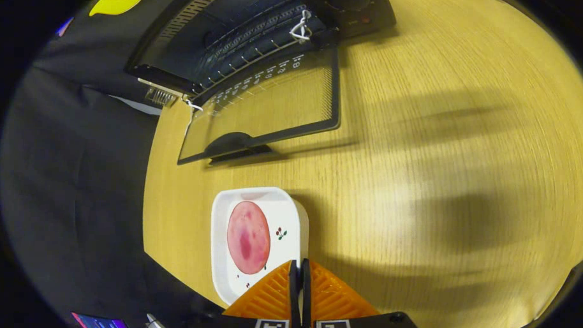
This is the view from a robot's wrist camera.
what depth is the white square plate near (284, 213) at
approximately 16.6cm
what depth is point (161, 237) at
approximately 38.6cm
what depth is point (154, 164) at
approximately 47.8cm
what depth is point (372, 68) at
approximately 16.7cm
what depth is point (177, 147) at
approximately 38.5cm
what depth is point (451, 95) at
approximately 12.0cm
